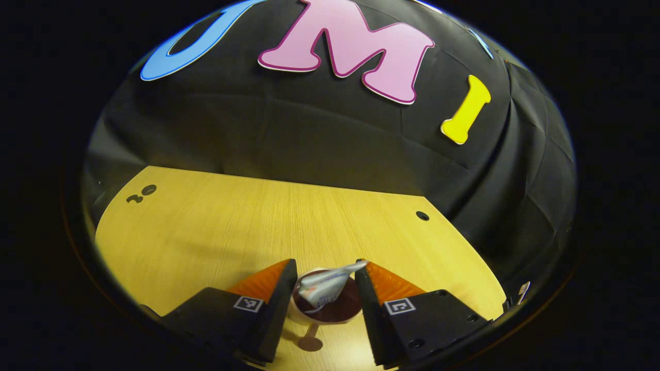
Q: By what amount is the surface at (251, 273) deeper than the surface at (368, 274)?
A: ~88 mm.
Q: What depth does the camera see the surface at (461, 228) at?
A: ~570 mm.
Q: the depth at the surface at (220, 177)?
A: ~370 mm.
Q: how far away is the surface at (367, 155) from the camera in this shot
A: ~419 mm.
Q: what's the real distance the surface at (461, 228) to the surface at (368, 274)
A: ~763 mm.
